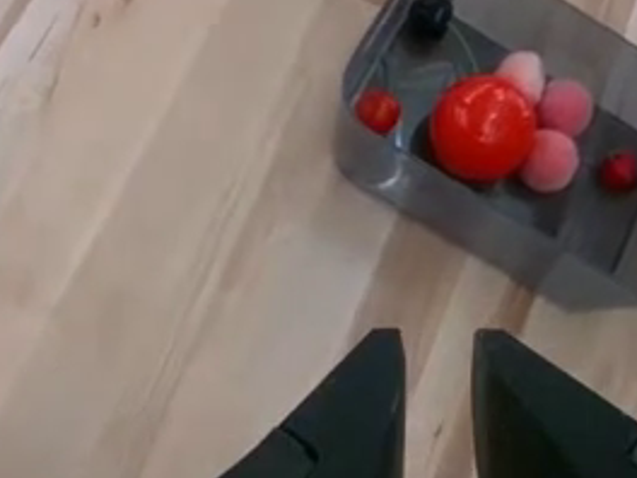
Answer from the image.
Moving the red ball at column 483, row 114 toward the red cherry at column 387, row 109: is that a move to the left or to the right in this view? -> Left.
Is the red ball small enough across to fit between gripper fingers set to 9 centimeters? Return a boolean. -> True
